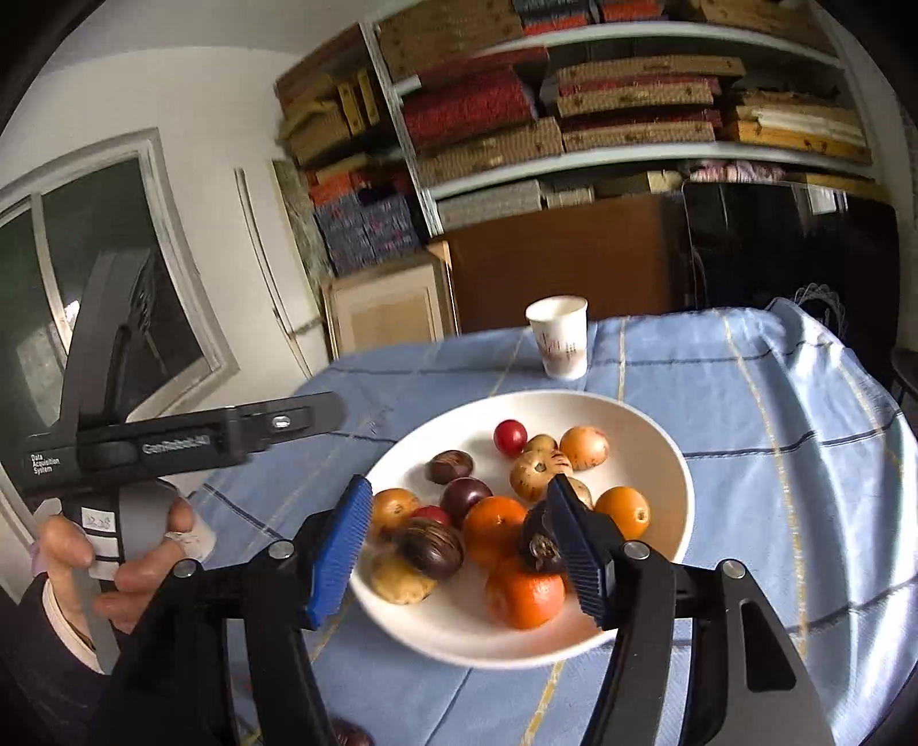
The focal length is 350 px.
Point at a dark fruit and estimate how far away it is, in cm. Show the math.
Position in the image: (451, 465)
Edge pixels: (427, 474), (471, 458)
Size in the image = √((471 - 427)² + (474 - 458)²) = 47 px
Actual size ≈ 4.2 cm
Depth = focal length · actual size / size in the image = 350 · 4.2 / 47 = 31.3 cm
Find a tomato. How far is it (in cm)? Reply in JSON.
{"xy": [511, 436], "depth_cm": 30.2}
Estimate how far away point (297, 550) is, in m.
0.075
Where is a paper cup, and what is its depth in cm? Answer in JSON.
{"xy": [568, 340], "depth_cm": 38.2}
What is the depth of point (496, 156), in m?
1.004
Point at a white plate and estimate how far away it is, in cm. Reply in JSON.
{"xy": [451, 628], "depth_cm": 18.0}
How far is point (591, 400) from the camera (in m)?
0.304
